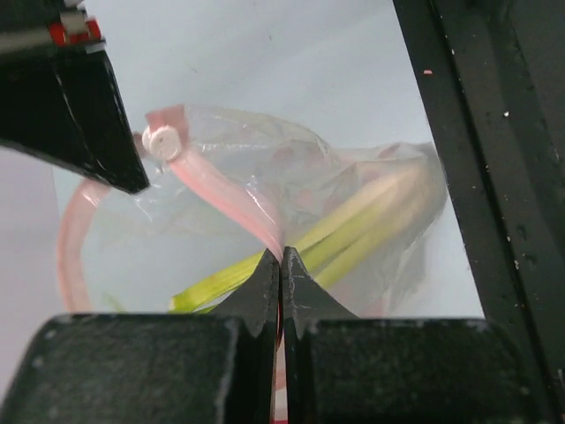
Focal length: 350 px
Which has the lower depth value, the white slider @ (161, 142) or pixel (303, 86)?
the white slider @ (161, 142)
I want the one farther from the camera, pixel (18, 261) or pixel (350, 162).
Pixel (18, 261) sits farther back.
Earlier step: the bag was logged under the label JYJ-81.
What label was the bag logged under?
The bag was logged under the label JYJ-81.
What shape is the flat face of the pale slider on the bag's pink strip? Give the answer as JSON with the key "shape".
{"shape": "round"}
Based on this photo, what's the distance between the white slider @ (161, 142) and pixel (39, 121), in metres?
Around 0.056 m.
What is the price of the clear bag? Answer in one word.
Unknown
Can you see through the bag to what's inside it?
Yes, you can.
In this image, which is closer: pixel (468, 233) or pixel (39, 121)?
Pixel (39, 121) is nearer.
